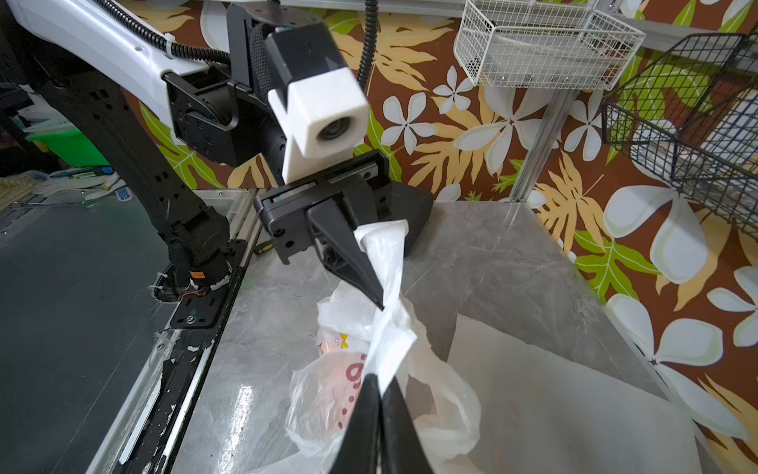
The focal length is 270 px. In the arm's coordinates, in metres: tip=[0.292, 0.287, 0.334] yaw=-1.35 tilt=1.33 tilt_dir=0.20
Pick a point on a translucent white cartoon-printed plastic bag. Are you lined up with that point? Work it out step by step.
Translucent white cartoon-printed plastic bag: at (396, 352)
Where the gripper would land if it went straight down: below the image
Offset right in the image ≈ 0.005 m
Offset up in the image ≈ 0.005 m
Image right, in the arm's axes = (cos(yaw), sin(yaw)) = (cos(-1.35), sin(-1.35)) = (0.219, -0.976)
Image up, in the arm's axes = (-sin(yaw), cos(yaw)) = (0.976, 0.219)
Move = offset right × image right + offset up × image up = 0.005 × (0.219, -0.976) + 0.005 × (0.976, 0.219) = (0.006, -0.004) m
Goal = tip + move = (0.292, 0.287) + (0.006, -0.004) = (0.298, 0.283) m
Length of the move = √(0.006² + (-0.004)²) = 0.007 m
Lined up (within 0.02 m)? 0.007 < 0.02, so yes
